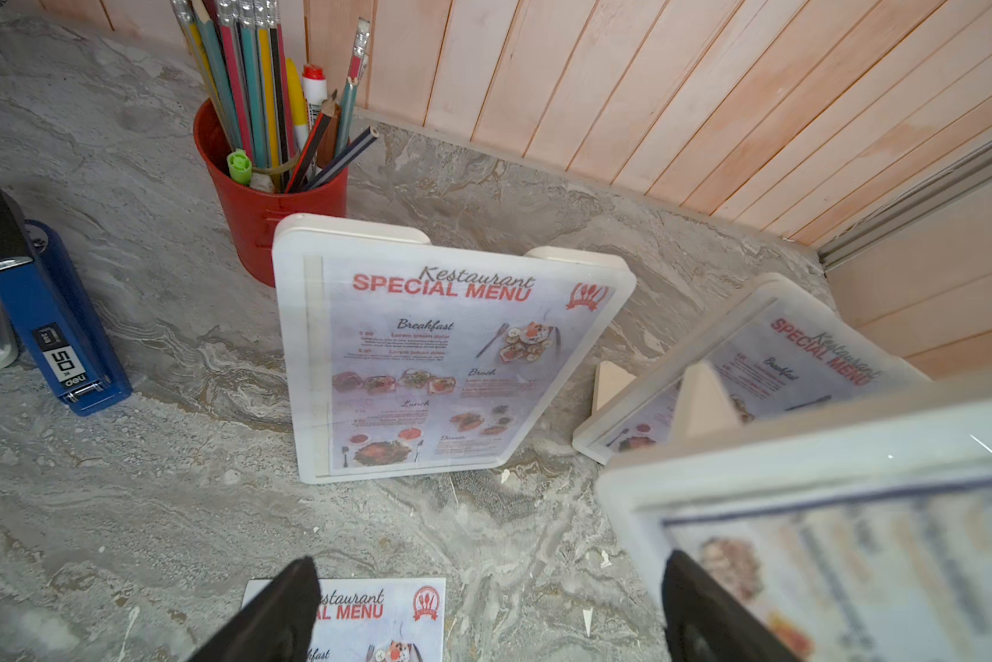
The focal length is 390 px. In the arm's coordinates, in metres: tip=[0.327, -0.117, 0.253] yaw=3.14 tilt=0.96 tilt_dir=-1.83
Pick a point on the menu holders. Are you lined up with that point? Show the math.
Menu holders: pixel (441, 364)
Going straight down, the gripper lands at: (383, 556)
Offset right in the image ≈ 0.007 m
Offset up in the image ≈ 0.091 m
Image right, in the arm's axes = (cos(yaw), sin(yaw)) = (cos(3.14), sin(3.14)) = (-1.000, 0.002)
Image up, in the arm's axes = (-sin(yaw), cos(yaw)) = (-0.002, -1.000)
Move = offset right × image right + offset up × image up = 0.007 × (-1.000, 0.002) + 0.091 × (-0.002, -1.000) = (-0.007, -0.091) m
New position = tip + move = (0.327, -0.117) + (-0.007, -0.091) = (0.320, -0.208) m
Length of the move = √((-0.007)² + (-0.091)²) = 0.091 m
Lined up (within 0.02 m)? 0.091 ≥ 0.02, so no
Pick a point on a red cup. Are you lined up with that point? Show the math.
Red cup: pixel (255, 221)
Going straight down, the gripper lands at: (383, 556)
Offset right in the image ≈ -0.115 m
Offset up in the image ≈ 0.194 m
Image right, in the arm's axes = (cos(yaw), sin(yaw)) = (cos(3.14), sin(3.14)) = (-1.000, 0.002)
Image up, in the arm's axes = (-sin(yaw), cos(yaw)) = (-0.002, -1.000)
Move = offset right × image right + offset up × image up = -0.115 × (-1.000, 0.002) + 0.194 × (-0.002, -1.000) = (0.115, -0.194) m
New position = tip + move = (0.327, -0.117) + (0.115, -0.194) = (0.442, -0.311) m
Length of the move = √(0.115² + (-0.194)²) = 0.226 m
Lined up (within 0.02 m)? 0.226 ≥ 0.02, so no
